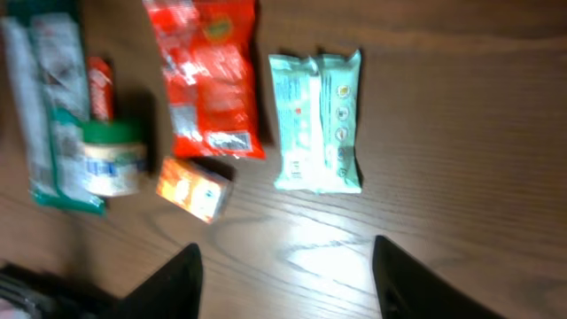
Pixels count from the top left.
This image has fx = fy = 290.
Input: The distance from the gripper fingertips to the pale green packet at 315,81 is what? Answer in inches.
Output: 7.6 inches in a straight line.
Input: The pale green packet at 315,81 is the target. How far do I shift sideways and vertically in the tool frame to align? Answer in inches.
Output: Move 1.2 inches right and 1.1 inches up.
